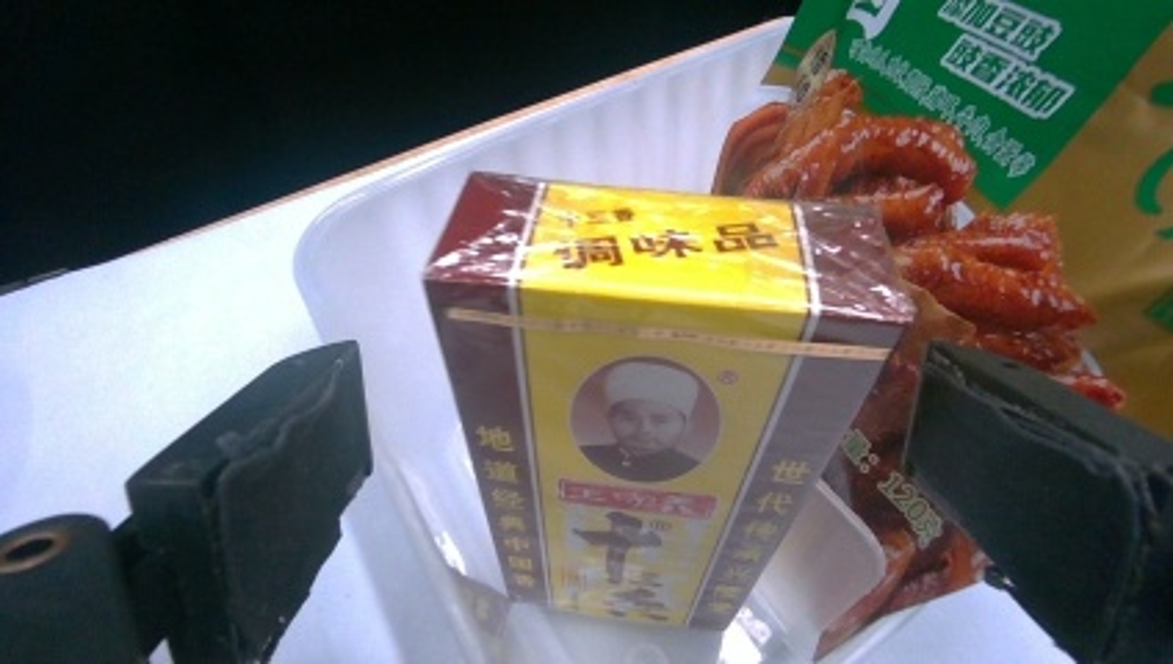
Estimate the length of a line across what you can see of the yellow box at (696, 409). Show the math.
Physical size ≈ 5.6 cm
Endpoints: (456, 388), (847, 423)
Size in the image = √((847 − 456)² + (423 − 388)²) = 393 px
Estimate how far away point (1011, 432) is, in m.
0.071
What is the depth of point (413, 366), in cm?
18.7
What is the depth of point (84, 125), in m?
0.872
